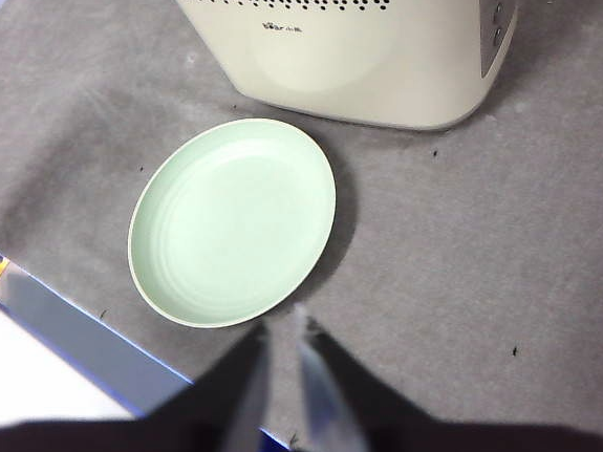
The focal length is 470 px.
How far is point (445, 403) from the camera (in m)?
0.314
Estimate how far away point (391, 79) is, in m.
0.340
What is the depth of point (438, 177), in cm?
37.9
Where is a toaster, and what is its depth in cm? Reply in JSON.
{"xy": [408, 58], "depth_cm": 31.7}
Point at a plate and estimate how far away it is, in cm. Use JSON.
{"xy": [231, 226], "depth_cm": 42.8}
